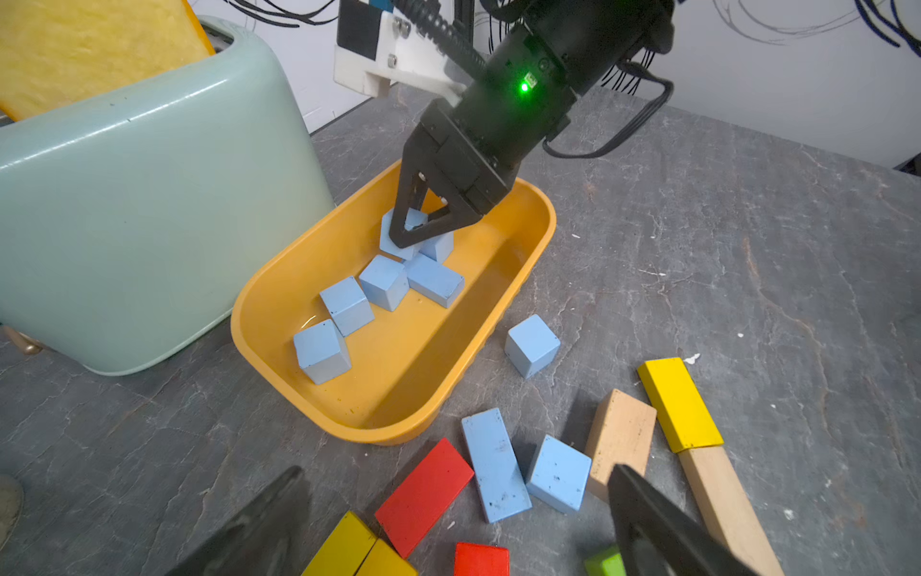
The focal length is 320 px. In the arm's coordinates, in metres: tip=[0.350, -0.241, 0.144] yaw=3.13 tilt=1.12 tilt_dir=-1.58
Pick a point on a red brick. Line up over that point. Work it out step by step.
Red brick: at (422, 493)
Where the gripper would land: (457, 513)
Error right in the picture ≈ -0.021 m
Error up in the picture ≈ 0.009 m
Picture right, in the arm's axes = (cos(yaw), sin(yaw)) = (cos(3.13), sin(3.13)) = (-1.000, 0.012)
Picture up, in the arm's axes = (-sin(yaw), cos(yaw)) = (-0.012, -1.000)
Move = error right × picture right + error up × picture up = -0.021 × (-1.000, 0.012) + 0.009 × (-0.012, -1.000) = (0.021, -0.009) m
New position = tip + move = (0.350, -0.241) + (0.021, -0.009) = (0.371, -0.250) m
Length of the move = √(0.021² + (-0.009)²) = 0.023 m
Lined up already (within 0.02 m)? 0.023 ≥ 0.02, so no
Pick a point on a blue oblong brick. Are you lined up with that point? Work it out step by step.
Blue oblong brick: at (496, 463)
Where the gripper would land: (457, 513)
Error right in the picture ≈ 0.026 m
Error up in the picture ≈ 0.025 m
Picture right, in the arm's axes = (cos(yaw), sin(yaw)) = (cos(3.13), sin(3.13)) = (-1.000, 0.012)
Picture up, in the arm's axes = (-sin(yaw), cos(yaw)) = (-0.012, -1.000)
Move = error right × picture right + error up × picture up = 0.026 × (-1.000, 0.012) + 0.025 × (-0.012, -1.000) = (-0.026, -0.025) m
New position = tip + move = (0.350, -0.241) + (-0.026, -0.025) = (0.324, -0.266) m
Length of the move = √((-0.026)² + (-0.025)²) = 0.036 m
Lined up (within 0.02 m)? 0.036 ≥ 0.02, so no
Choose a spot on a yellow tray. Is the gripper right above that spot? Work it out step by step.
Yellow tray: at (394, 435)
Where the gripper would land: (457, 513)
Error right in the picture ≈ -0.033 m
Error up in the picture ≈ 0.029 m
Picture right, in the arm's axes = (cos(yaw), sin(yaw)) = (cos(3.13), sin(3.13)) = (-1.000, 0.012)
Picture up, in the arm's axes = (-sin(yaw), cos(yaw)) = (-0.012, -1.000)
Move = error right × picture right + error up × picture up = -0.033 × (-1.000, 0.012) + 0.029 × (-0.012, -1.000) = (0.033, -0.029) m
New position = tip + move = (0.350, -0.241) + (0.033, -0.029) = (0.383, -0.270) m
Length of the move = √(0.033² + (-0.029)²) = 0.044 m
Lined up (within 0.02 m)? 0.044 ≥ 0.02, so no
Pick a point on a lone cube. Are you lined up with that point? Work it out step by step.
Lone cube: at (532, 343)
Where the gripper would land: (457, 513)
Error right in the picture ≈ 0.057 m
Error up in the picture ≈ 0.099 m
Picture right, in the arm's axes = (cos(yaw), sin(yaw)) = (cos(3.13), sin(3.13)) = (-1.000, 0.012)
Picture up, in the arm's axes = (-sin(yaw), cos(yaw)) = (-0.012, -1.000)
Move = error right × picture right + error up × picture up = 0.057 × (-1.000, 0.012) + 0.099 × (-0.012, -1.000) = (-0.058, -0.098) m
New position = tip + move = (0.350, -0.241) + (-0.058, -0.098) = (0.292, -0.339) m
Length of the move = √((-0.058)² + (-0.098)²) = 0.114 m
Lined up (within 0.02 m)? 0.114 ≥ 0.02, so no
